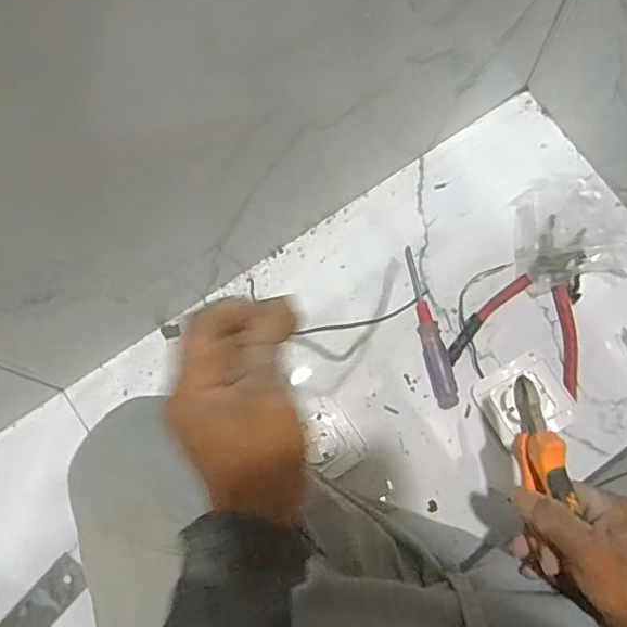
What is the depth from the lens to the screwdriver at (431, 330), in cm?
62.3
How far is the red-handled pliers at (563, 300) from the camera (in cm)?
62.3
